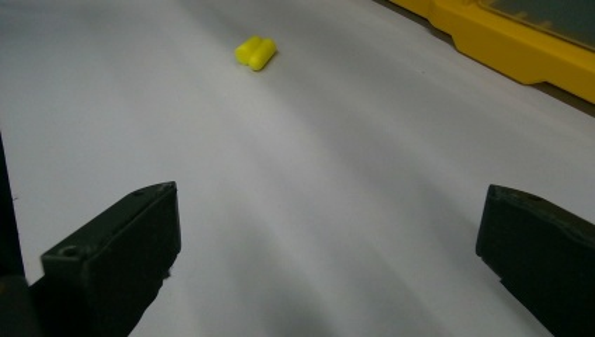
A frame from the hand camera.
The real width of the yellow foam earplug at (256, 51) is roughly 2.5 centimetres.
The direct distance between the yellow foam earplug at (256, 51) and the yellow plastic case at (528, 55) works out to 16.8 centimetres.
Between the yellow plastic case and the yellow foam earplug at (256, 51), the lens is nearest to the yellow plastic case.
